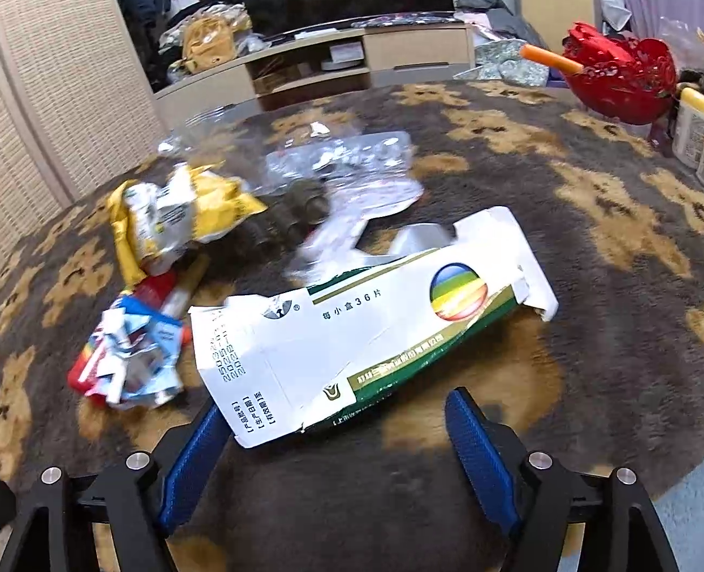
what's the real distance the flattened carton seen at (370,332) to the point at (339,493)
Answer: 0.059 m
Estimate depth: the flattened carton seen at (370,332).
Answer: 0.108 m
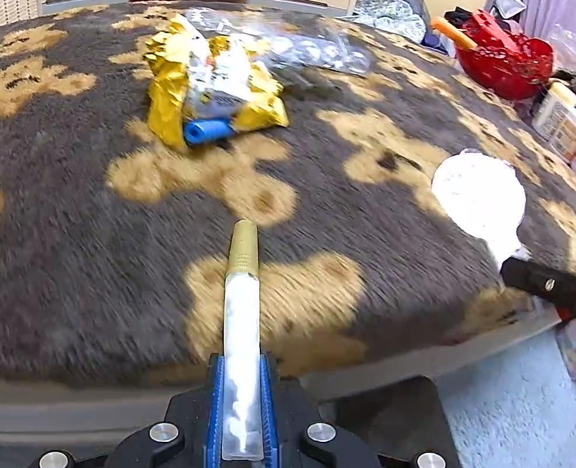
what's the real distance the point at (126,109) to the crumpled gold wrapper seen at (168,93)
Answer: 0.054 m
Estimate depth: the crumpled gold wrapper seen at (168,93).
Answer: 0.184 m
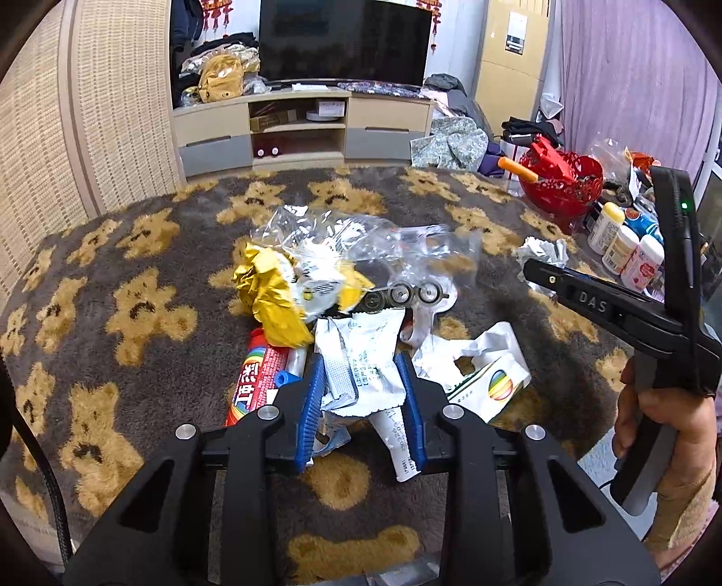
what's the real distance the point at (279,152) to the bear-print rug seen at (136,280)
Answer: 1.384 m
Estimate depth: the bear-print rug seen at (136,280).
Answer: 0.245 m
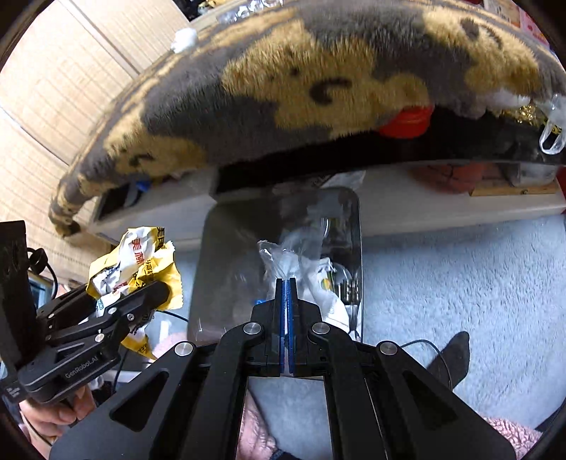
what's the real distance the point at (327,364) to the pale blue carpet seen at (460,283)
Answer: 0.423 m
Estimate depth: the pale blue carpet seen at (460,283).
Answer: 0.315 m
